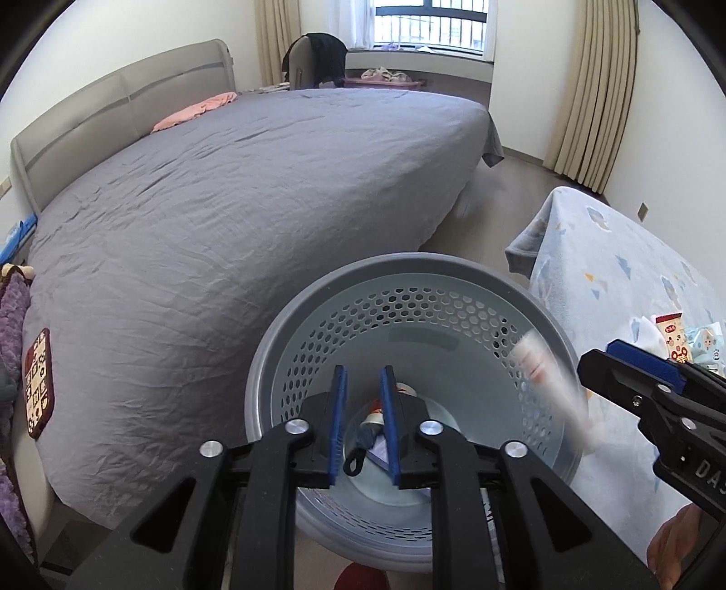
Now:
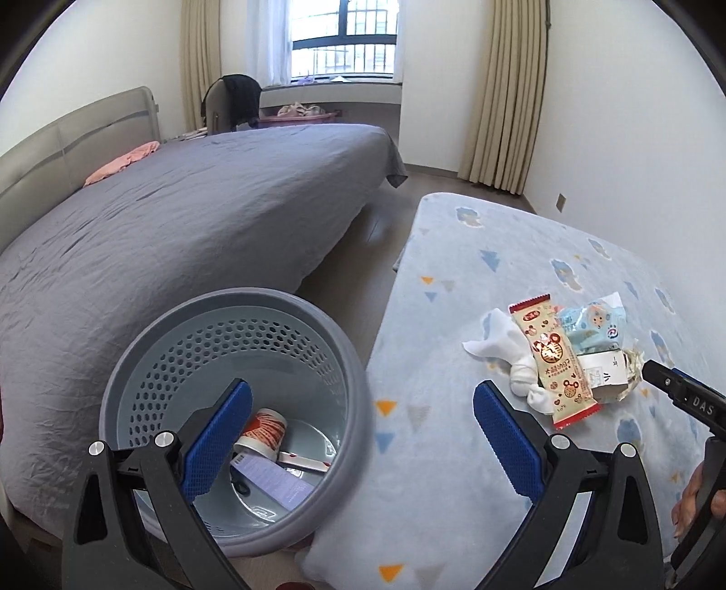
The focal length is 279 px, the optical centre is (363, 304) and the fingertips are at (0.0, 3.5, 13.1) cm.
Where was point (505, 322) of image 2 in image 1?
[655, 331]
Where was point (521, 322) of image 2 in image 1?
[663, 333]
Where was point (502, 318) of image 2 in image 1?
[651, 326]
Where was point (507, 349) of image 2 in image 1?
[657, 354]
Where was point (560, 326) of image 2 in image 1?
[687, 342]
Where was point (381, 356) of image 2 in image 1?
[576, 344]
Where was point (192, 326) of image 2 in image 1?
[365, 289]
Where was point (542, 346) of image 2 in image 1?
[676, 355]
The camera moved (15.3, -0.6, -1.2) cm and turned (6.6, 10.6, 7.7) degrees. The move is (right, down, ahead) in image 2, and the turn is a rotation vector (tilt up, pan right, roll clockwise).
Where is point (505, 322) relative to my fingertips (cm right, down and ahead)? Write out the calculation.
Same point in image 1: (655, 331)
Lens distortion: too large to triangulate
Estimated depth: about 24.5 cm
Right of the camera: about 13.7 cm
Down from the camera: about 1.8 cm
Offset = (right, down, depth) - fingertips = (13.7, 1.8, 24.5) - (0.0, 3.5, 13.1) = (13.7, -1.7, 11.4) cm
Would closing now pinch that exact spot? no
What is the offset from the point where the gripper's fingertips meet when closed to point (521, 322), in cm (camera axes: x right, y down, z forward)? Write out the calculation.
Same point in image 1: (663, 333)
Lens distortion: too large to triangulate
Estimated depth: about 24.2 cm
Right of the camera: about 15.4 cm
Down from the camera: about 1.8 cm
Offset = (right, down, depth) - fingertips = (15.4, 1.8, 24.2) - (0.0, 3.5, 13.1) = (15.4, -1.7, 11.1) cm
Would closing now pinch that exact spot? no
